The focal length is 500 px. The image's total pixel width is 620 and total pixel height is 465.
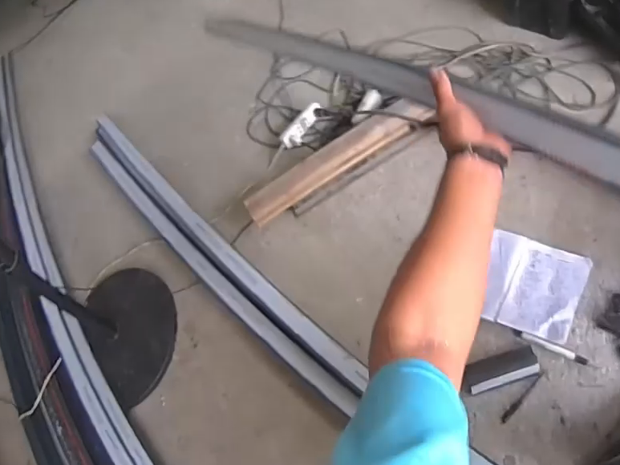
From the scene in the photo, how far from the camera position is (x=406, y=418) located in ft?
0.96

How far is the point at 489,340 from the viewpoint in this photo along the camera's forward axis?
0.87 meters

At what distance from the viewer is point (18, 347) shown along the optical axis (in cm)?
123.4

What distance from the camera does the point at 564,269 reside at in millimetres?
900

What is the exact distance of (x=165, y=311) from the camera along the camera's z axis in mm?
1144

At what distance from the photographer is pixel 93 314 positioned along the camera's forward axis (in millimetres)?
1175

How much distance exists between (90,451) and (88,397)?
0.13 m

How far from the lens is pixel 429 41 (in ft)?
4.48

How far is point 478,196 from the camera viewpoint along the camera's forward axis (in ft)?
1.56

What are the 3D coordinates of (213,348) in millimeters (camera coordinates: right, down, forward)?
(-232, 260, 1109)

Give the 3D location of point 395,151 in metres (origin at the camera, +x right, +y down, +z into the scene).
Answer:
(0.206, -0.198, 1.191)

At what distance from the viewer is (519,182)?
3.442 ft

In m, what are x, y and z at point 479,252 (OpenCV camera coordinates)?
(0.161, 0.019, 0.453)
